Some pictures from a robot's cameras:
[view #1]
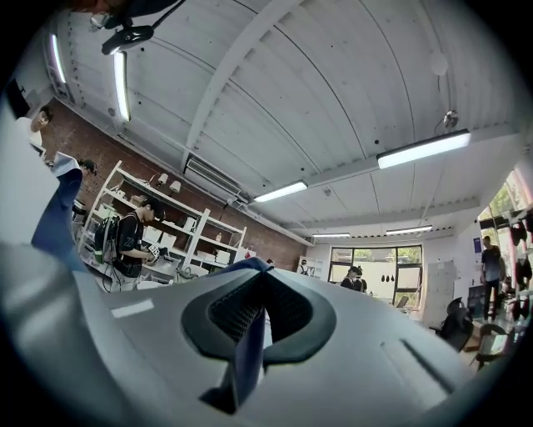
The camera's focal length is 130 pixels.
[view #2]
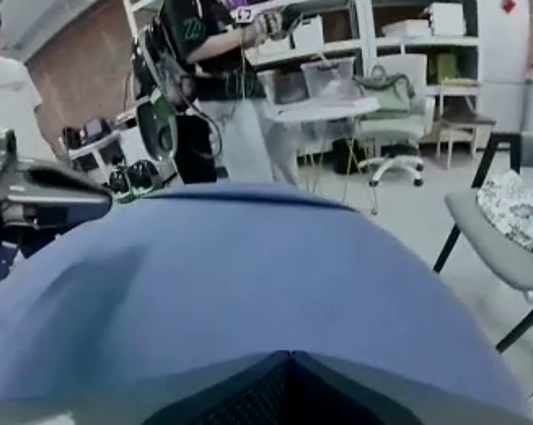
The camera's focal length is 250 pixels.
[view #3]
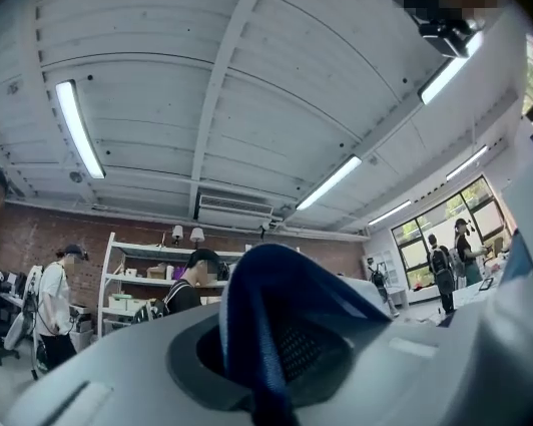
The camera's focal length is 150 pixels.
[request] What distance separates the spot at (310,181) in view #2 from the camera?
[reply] 2.01 meters
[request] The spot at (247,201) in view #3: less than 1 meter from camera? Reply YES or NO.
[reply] NO
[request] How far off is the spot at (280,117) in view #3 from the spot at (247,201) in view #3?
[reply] 1.37 meters
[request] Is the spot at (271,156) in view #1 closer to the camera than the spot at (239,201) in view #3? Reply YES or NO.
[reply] YES
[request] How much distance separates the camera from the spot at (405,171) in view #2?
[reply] 1.82 meters
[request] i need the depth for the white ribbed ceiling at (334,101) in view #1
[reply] 0.96 meters
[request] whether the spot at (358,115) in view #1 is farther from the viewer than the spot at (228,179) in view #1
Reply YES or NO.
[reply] NO
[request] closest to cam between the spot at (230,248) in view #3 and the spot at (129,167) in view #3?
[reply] the spot at (129,167) in view #3
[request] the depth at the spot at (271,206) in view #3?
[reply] 2.70 meters
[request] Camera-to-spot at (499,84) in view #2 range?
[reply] 1.55 meters
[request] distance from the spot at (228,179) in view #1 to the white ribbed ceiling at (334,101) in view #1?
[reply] 2.34 meters
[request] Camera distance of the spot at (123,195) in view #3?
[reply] 2.06 meters
